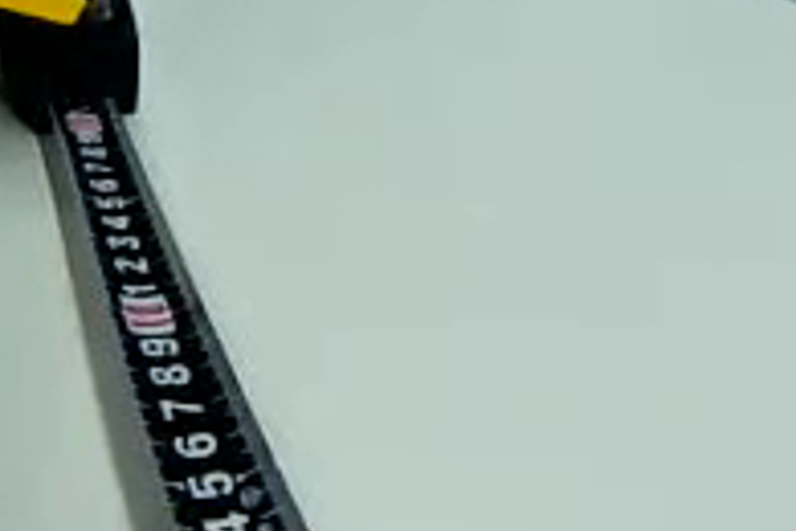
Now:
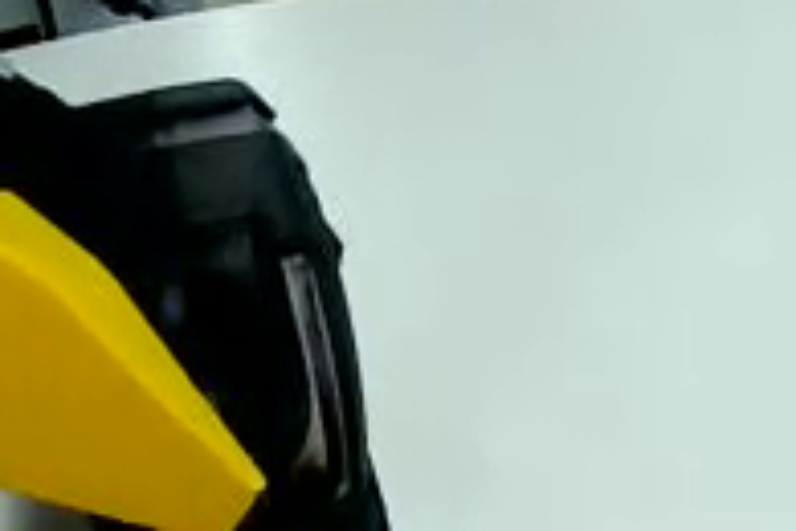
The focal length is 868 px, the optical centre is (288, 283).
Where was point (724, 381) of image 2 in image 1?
[364, 20]
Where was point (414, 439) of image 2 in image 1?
[174, 47]
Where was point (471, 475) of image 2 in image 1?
[204, 57]
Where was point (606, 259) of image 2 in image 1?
out of view
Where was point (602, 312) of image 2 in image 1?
out of view
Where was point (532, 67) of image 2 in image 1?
out of view
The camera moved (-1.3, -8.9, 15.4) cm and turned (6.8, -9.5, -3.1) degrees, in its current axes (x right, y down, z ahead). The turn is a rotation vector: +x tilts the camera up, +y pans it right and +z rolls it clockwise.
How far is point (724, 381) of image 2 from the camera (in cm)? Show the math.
In image 1: (364, 20)
Lens distortion: too large to triangulate
Depth by eye ≈ 19.4 cm
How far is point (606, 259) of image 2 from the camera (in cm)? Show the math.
In image 1: out of view, so can't triangulate
Depth by eye ≈ 24.6 cm
